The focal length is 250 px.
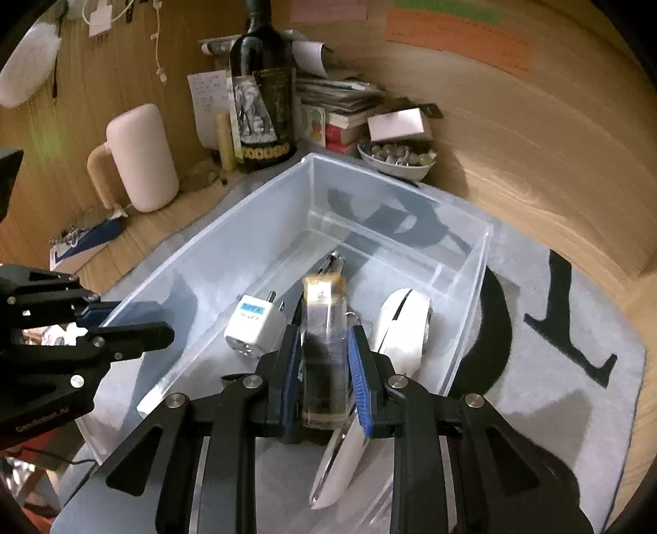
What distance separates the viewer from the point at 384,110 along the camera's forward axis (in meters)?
0.257

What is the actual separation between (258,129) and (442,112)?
252mm

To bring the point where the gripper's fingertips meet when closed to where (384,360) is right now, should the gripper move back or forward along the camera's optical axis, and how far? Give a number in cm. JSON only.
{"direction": "back", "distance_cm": 3.8}

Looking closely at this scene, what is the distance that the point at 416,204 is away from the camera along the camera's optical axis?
0.180 meters

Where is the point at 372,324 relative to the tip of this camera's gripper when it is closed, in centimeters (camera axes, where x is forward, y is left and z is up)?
(5.9, -3.7, -0.3)

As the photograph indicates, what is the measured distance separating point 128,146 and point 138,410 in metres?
0.298

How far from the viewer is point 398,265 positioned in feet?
0.732

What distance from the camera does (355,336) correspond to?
0.345 feet

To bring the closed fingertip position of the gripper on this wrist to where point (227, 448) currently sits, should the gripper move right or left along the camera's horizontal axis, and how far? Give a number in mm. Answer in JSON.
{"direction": "left", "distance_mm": 25}

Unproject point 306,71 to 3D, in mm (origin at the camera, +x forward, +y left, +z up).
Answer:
(252, 20, 259)

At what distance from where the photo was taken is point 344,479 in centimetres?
10.1

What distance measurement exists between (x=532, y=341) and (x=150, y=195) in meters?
0.486

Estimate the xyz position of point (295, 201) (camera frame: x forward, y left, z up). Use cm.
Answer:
(21.7, 2.4, 6.2)

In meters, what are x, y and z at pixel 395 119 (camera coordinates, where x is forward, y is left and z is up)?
(0.265, -0.091, 0.190)

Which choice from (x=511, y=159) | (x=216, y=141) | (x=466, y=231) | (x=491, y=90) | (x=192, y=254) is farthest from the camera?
(x=216, y=141)

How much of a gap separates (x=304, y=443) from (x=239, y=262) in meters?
0.138

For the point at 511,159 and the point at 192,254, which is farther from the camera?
the point at 511,159

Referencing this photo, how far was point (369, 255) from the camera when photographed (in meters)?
0.233

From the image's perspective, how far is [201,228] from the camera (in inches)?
10.36

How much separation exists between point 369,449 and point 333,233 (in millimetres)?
190

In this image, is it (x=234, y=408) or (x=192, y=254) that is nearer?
(x=234, y=408)

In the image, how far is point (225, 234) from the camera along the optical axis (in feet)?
0.532

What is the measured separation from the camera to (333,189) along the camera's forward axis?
21.9 centimetres

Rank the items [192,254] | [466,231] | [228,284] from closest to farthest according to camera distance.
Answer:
[192,254] → [466,231] → [228,284]

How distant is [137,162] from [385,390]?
1.185 feet

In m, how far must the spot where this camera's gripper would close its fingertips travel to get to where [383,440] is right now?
0.080

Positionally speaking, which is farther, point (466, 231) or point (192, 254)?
point (466, 231)
